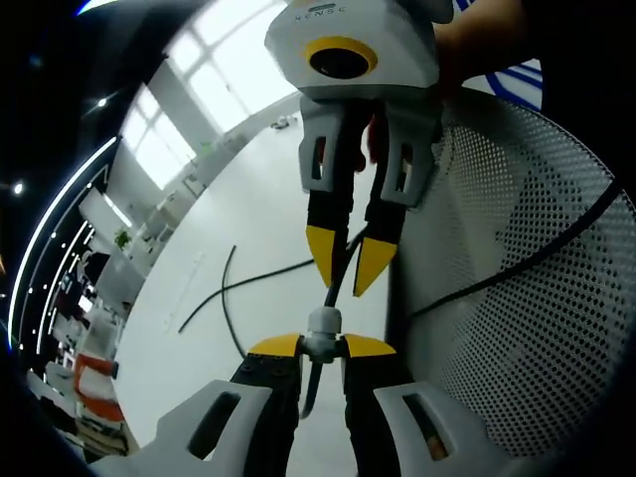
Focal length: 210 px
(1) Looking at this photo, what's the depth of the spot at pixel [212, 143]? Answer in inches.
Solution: 94.7 inches
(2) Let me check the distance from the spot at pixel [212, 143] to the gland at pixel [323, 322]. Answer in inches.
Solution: 120.7 inches
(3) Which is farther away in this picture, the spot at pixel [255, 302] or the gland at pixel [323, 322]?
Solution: the spot at pixel [255, 302]
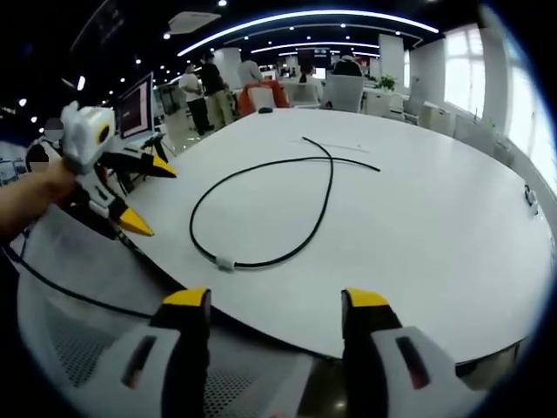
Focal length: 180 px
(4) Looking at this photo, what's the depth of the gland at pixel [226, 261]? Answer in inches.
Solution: 10.6 inches
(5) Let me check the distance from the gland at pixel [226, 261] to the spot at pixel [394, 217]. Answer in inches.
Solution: 12.7 inches
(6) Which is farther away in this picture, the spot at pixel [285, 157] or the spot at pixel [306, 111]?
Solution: the spot at pixel [306, 111]
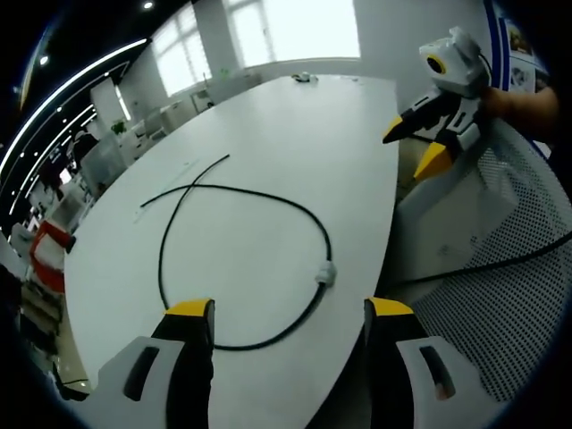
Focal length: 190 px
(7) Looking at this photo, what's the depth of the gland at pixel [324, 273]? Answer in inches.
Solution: 9.1 inches
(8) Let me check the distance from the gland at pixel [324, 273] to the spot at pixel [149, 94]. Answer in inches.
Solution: 208.6 inches
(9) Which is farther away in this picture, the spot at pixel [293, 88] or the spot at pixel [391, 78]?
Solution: the spot at pixel [391, 78]
